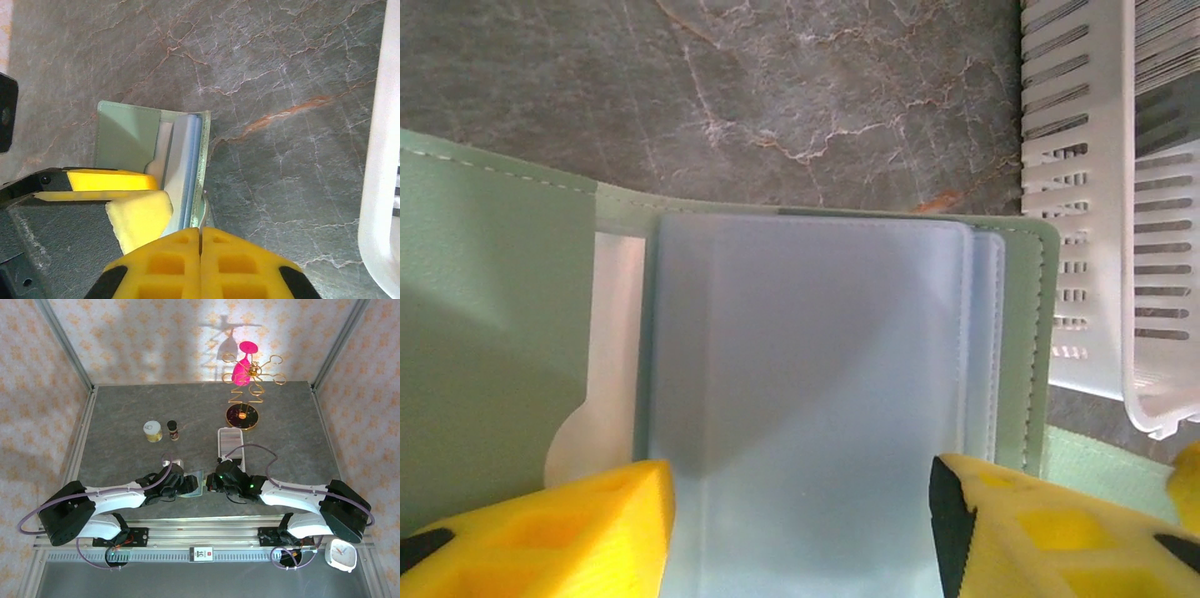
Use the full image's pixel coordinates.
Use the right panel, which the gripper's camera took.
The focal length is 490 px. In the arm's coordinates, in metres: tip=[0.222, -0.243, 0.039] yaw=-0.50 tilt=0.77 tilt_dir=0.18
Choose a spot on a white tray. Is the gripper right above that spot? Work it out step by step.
White tray: at (1081, 187)
Spot straight below the gripper: (785, 474)
Offset right in the picture: about 0.116 m
Offset up in the picture: about 0.071 m
Picture right, in the arm's axes = (cos(yaw), sin(yaw)) = (cos(-0.50), sin(-0.50)) = (0.878, -0.479)
Picture up, in the arm's axes = (-sin(yaw), cos(yaw)) = (0.479, 0.878)
Move = offset right * picture right + offset up * picture up = 0.116 * (0.878, -0.479) + 0.071 * (0.479, 0.878) = (0.136, 0.007) m
Goal = tip + move = (0.222, -0.243) + (0.136, 0.007) = (0.358, -0.236) m
Length of the move = sqrt(0.136^2 + 0.007^2) = 0.136 m
Lined up (within 0.02 m)? 0.136 >= 0.02, so no
